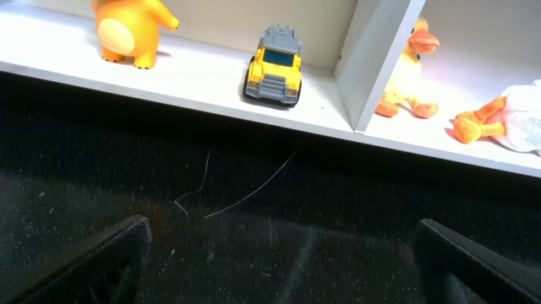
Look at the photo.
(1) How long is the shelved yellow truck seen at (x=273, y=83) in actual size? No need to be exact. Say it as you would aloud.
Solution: three inches
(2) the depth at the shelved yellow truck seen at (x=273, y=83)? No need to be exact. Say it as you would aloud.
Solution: eleven inches
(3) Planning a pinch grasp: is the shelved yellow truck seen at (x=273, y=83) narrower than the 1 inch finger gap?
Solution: no
